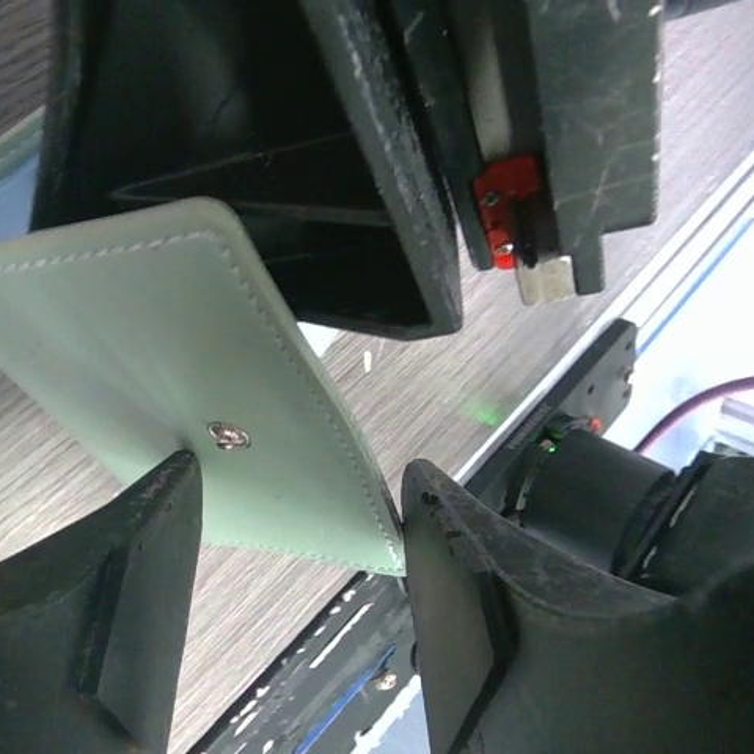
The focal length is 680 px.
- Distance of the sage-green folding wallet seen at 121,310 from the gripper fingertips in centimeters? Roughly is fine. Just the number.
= 6
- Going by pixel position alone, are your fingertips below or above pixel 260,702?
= above
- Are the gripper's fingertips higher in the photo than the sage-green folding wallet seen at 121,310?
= no
